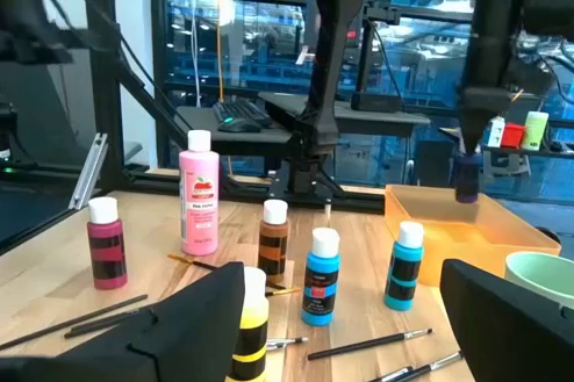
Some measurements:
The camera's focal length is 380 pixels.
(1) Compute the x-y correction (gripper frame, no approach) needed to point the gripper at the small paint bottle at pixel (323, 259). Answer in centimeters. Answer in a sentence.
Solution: In the gripper's frame, pointing the fingers straight at the small paint bottle at pixel (323, 259) calls for a shift of 0.1 centimeters to the left and 11.8 centimeters down.
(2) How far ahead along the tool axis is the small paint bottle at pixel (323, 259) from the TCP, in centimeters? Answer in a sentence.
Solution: Ignoring sideways offset, the small paint bottle at pixel (323, 259) is ahead of the fingertips along the gripper's axis by 22.7 centimeters.
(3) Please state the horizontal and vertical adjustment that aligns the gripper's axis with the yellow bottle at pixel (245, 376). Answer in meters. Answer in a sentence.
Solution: To center the yellow bottle at pixel (245, 376) on the tool axis, the gripper moves 0.065 meters to the left and 0.174 meters down.
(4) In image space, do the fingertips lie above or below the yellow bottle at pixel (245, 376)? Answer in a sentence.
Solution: The fingertips appear above the yellow bottle at pixel (245, 376) in the image.
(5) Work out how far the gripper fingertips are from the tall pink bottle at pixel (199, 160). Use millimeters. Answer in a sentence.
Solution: Measured at the fingertips, my distance to the tall pink bottle at pixel (199, 160) is 396 millimeters.
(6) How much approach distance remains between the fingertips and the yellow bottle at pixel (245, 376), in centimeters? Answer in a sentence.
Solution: The forward offset of the yellow bottle at pixel (245, 376) from the gripper's fingertips along the approach axis is 13.5 centimeters.
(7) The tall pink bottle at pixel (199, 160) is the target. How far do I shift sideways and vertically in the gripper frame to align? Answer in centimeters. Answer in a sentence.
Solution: The sideways and vertical offset from the gripper's axis to the tall pink bottle at pixel (199, 160) is 15.3 centimeters to the left and 5.3 centimeters down.
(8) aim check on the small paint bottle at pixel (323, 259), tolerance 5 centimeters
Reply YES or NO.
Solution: NO.
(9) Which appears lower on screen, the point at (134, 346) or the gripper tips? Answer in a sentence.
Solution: In the photo, the point at (134, 346) appears lower than the gripper tips.
